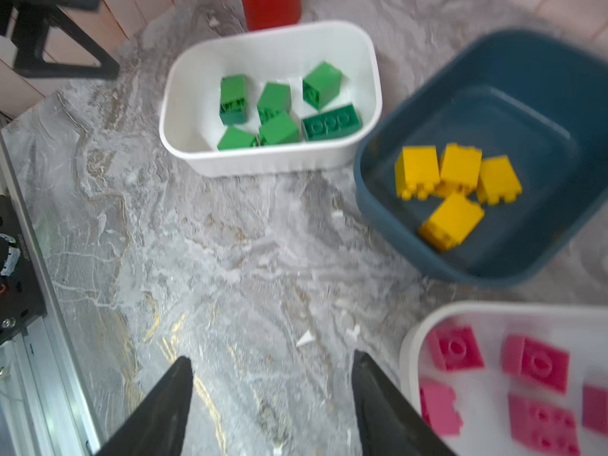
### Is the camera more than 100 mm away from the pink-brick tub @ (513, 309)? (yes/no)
Yes.

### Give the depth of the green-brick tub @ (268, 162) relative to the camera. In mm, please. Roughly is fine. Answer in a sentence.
The estimated depth of the green-brick tub @ (268, 162) from the camera is 277 mm.

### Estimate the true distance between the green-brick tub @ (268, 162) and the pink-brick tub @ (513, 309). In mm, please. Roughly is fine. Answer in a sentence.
From the green-brick tub @ (268, 162) to the pink-brick tub @ (513, 309) it is 236 mm.

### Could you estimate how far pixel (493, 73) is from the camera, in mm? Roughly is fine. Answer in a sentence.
Along the camera's viewing axis, pixel (493, 73) is 322 mm out.

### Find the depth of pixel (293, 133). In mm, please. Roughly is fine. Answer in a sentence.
The camera sees pixel (293, 133) at a depth of 298 mm.

